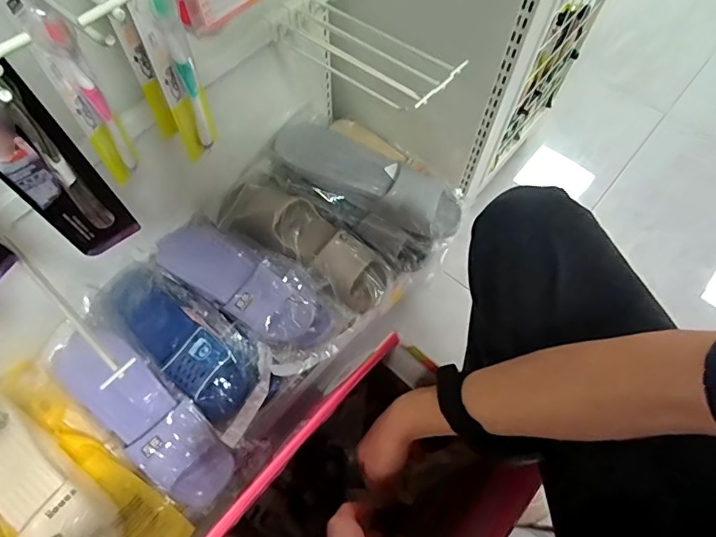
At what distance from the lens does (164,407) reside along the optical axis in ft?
2.404

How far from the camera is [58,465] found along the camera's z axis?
68.8cm

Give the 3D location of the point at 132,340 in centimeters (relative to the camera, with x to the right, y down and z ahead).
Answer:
(-36.4, 11.6, 75.1)

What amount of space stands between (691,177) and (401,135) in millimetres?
791

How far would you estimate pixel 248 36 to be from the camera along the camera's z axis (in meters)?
0.742

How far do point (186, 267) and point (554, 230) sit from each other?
65.0 centimetres

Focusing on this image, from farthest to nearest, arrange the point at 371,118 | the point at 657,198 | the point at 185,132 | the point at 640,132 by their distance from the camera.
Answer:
1. the point at 640,132
2. the point at 657,198
3. the point at 371,118
4. the point at 185,132

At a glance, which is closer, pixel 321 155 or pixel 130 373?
pixel 130 373

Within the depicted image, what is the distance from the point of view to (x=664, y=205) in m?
1.227

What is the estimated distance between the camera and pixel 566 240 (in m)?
0.414

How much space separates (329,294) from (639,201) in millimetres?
862

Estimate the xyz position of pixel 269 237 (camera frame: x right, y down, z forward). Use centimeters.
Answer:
(-17.1, -5.9, 90.8)

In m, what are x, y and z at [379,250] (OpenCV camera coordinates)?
(0.041, -0.036, 0.926)

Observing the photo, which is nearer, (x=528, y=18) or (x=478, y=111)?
(x=528, y=18)

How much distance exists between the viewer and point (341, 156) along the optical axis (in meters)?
0.920

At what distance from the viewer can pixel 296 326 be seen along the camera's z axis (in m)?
0.840

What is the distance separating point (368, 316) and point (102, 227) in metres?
0.539

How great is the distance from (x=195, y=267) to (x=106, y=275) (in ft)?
0.488

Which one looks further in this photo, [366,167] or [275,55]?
[366,167]

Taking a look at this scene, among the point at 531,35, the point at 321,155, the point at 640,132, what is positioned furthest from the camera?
the point at 640,132

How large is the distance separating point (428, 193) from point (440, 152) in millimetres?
208

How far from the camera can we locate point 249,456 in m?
0.755

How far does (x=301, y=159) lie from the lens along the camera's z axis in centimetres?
91.2
